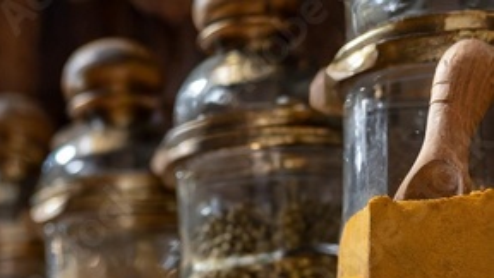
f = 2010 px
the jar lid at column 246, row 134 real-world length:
100 millimeters
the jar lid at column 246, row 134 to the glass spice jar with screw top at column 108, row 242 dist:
161 millimeters
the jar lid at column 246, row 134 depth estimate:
1106 millimeters
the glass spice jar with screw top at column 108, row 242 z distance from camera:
1242 millimeters
